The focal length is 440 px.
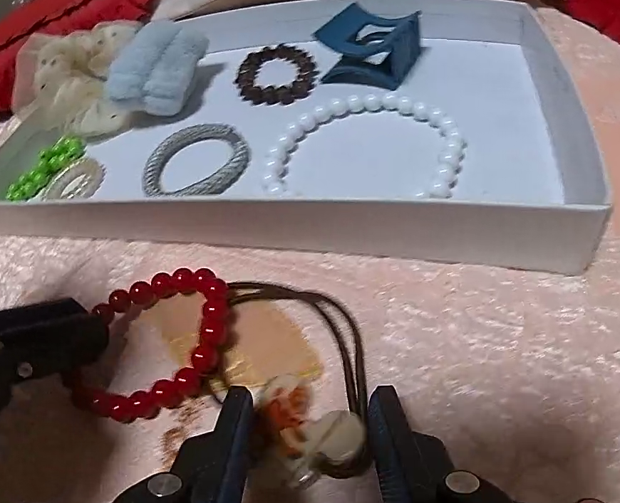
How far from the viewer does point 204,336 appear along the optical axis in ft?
0.465

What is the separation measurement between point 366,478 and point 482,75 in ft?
0.751

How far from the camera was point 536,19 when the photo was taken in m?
0.221

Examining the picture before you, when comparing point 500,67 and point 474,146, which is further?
point 500,67

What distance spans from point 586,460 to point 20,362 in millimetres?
173

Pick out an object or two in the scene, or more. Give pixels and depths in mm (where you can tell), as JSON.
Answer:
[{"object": "white tray", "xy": [285, 234], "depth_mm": 164}, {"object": "red bead bracelet", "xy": [206, 341]}]

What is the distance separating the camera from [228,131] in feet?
0.755

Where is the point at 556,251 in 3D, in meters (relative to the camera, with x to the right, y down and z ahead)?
(0.084, -0.002, 0.133)

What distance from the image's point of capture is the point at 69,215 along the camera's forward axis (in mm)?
196

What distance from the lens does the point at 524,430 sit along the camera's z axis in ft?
0.358

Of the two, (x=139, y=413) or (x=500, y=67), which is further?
(x=500, y=67)

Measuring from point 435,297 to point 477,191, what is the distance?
5.7cm

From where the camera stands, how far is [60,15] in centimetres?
34.4

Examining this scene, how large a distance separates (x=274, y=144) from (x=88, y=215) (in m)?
0.098

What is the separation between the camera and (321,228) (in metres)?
0.156

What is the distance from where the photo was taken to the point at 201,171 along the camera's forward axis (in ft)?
0.709

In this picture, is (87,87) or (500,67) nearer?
(500,67)

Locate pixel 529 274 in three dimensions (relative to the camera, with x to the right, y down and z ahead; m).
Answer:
(0.078, 0.007, 0.143)
